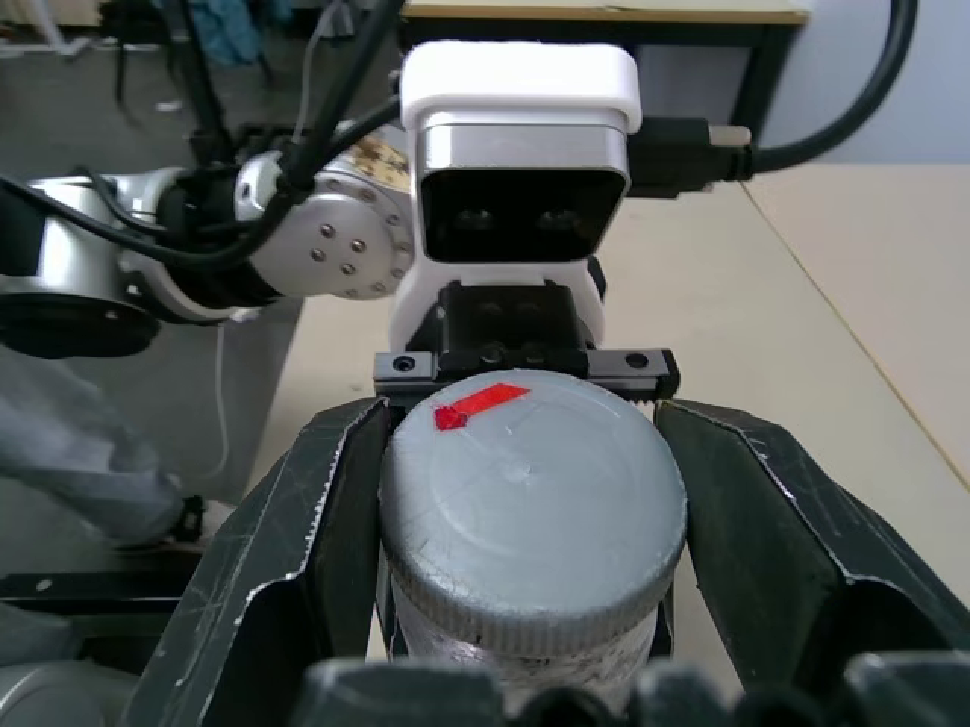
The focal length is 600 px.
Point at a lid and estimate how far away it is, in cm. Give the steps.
Position in the image: (534, 500)
Endpoints: (381, 512), (685, 512)
Apparent size = 685 - 381 = 304 px
Real size ≈ 4.3 cm
Depth = focal length · real size / apparent size = 600 · 4.3 / 304 = 8.5 cm
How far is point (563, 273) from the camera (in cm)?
15.9
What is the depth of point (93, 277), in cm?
24.4
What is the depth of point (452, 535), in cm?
8.1
